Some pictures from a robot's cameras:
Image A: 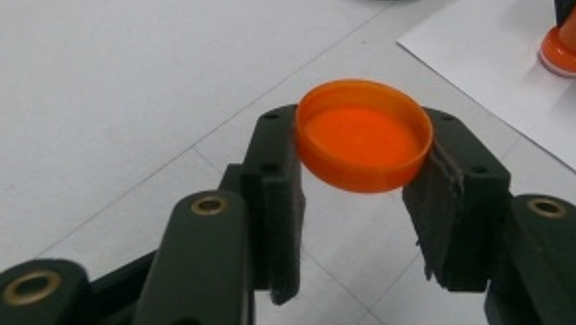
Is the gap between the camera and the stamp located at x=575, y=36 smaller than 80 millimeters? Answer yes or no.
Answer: No
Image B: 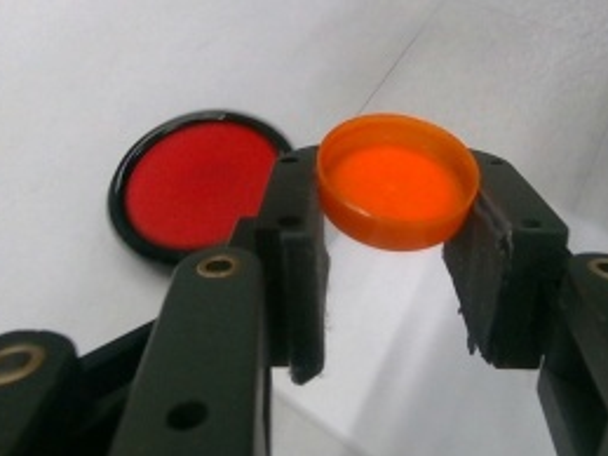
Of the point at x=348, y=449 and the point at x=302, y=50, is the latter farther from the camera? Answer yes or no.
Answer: Yes
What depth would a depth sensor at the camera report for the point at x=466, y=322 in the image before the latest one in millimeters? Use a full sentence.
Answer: The image puts the point at x=466, y=322 in the image before the latest one at a depth of 130 millimeters.
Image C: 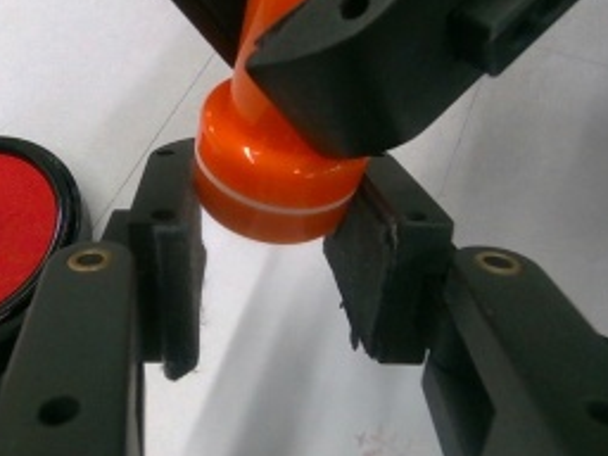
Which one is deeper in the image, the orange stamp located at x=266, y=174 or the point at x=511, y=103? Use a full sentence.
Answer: Of the two, the point at x=511, y=103 and the orange stamp located at x=266, y=174, the farther is the point at x=511, y=103.
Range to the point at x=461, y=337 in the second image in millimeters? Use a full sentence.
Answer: Measured from the camera, the point at x=461, y=337 in the second image is 156 millimeters away.
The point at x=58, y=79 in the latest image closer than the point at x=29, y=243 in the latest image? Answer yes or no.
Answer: No
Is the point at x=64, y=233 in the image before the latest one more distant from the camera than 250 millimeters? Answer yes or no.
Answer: No
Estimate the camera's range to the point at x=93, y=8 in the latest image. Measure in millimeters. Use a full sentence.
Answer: Looking through the camera, the point at x=93, y=8 in the latest image is about 199 millimeters away.
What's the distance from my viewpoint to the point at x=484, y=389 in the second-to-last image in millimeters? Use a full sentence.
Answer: The point at x=484, y=389 in the second-to-last image sits 146 millimeters from the camera.
